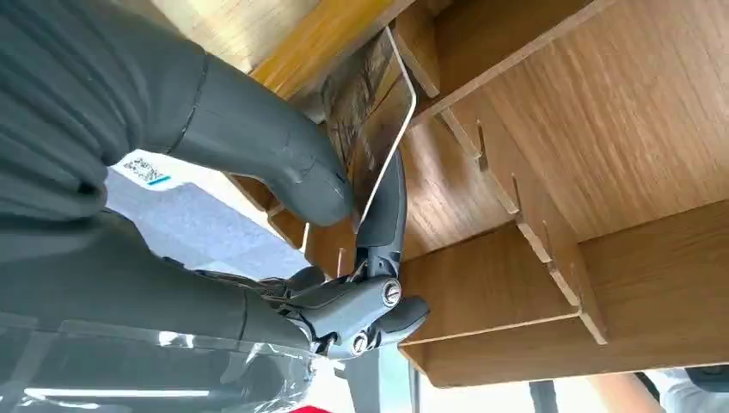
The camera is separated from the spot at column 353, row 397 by 1.18 meters.
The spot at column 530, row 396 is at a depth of 3.26 meters.
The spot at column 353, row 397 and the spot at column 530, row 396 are 2.78 meters apart.
